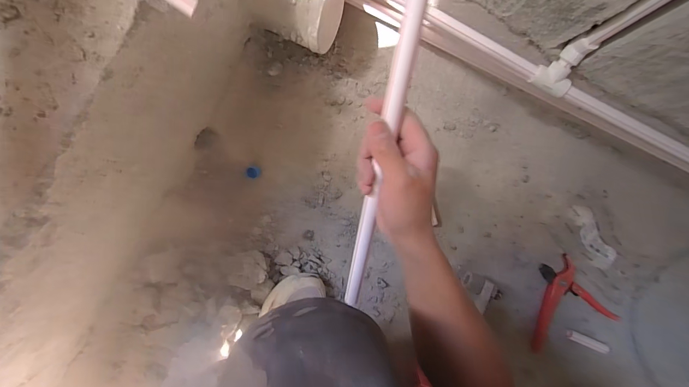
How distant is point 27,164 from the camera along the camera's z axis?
12.00 inches

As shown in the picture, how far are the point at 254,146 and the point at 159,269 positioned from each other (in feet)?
0.930

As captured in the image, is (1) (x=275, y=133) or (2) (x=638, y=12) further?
(1) (x=275, y=133)

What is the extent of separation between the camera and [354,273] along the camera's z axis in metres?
0.453

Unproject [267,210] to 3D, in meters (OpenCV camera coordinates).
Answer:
(-0.150, 0.034, 0.655)

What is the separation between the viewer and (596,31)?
1.443 feet

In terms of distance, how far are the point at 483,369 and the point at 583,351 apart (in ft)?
1.625

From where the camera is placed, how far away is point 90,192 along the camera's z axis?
0.381 m

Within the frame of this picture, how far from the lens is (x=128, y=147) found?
1.342ft

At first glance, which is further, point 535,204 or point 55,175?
point 535,204

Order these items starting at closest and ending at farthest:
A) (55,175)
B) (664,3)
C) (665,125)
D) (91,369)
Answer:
(55,175) → (664,3) → (665,125) → (91,369)

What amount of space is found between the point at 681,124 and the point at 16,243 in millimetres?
872

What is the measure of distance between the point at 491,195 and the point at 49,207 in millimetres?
694

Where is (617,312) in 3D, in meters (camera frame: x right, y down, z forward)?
(0.579, 0.253, 0.709)

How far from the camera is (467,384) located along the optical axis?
0.372 metres

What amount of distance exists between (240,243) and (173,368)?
0.806 ft

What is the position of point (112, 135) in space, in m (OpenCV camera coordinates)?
(-0.256, -0.064, 0.370)

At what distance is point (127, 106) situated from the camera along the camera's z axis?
1.207 ft

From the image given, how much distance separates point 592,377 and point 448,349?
54.5 centimetres

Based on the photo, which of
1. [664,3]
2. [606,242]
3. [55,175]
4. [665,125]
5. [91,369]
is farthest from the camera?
[606,242]

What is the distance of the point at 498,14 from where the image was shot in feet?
1.590

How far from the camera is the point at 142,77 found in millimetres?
368

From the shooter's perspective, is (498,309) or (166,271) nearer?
(166,271)
